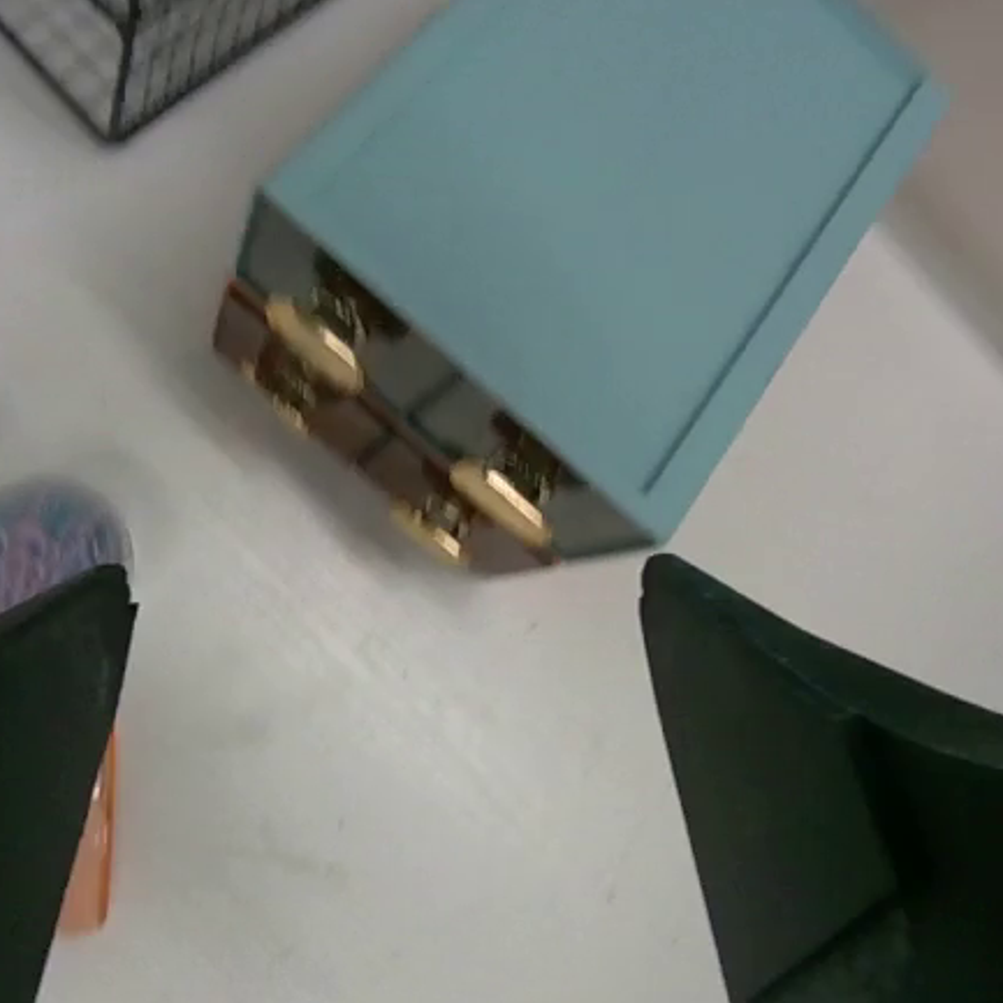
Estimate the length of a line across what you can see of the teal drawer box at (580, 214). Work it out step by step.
Physical size ≈ 15.8 cm
Endpoints: (411, 45), (761, 395)
Size in pixels = √((761 - 411)² + (395 - 45)²) = 495 px
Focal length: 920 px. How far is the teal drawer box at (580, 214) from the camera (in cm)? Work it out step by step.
Depth = focal length × physical size / size in pixels = 920 × 15.8 / 495 = 29.4 cm
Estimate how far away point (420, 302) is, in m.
0.27
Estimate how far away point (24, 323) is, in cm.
37.7
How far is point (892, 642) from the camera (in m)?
0.48
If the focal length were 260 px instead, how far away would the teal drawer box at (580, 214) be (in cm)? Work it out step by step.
Depth = focal length × physical size / size in pixels = 260 × 15.8 / 495 = 8.3 cm
